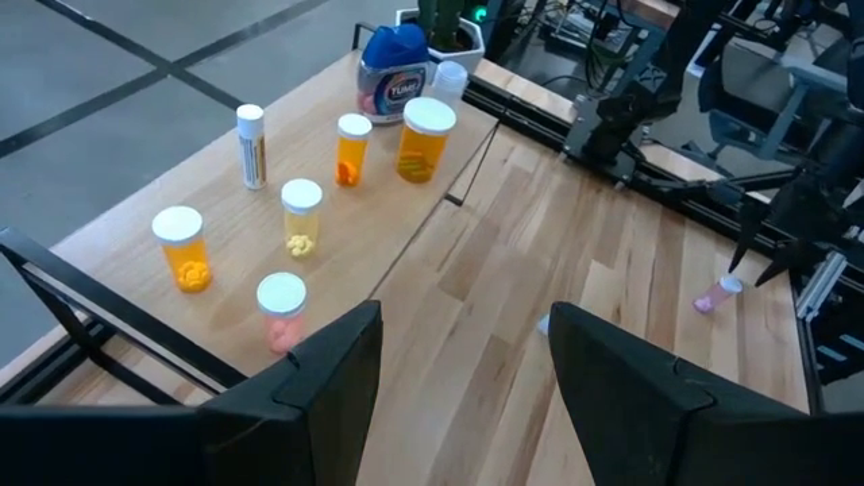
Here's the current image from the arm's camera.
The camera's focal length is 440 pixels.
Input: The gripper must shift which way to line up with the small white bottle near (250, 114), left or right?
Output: left
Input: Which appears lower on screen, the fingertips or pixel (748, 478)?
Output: pixel (748, 478)
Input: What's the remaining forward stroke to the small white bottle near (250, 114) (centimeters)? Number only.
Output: 23.2
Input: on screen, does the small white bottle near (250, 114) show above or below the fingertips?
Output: above
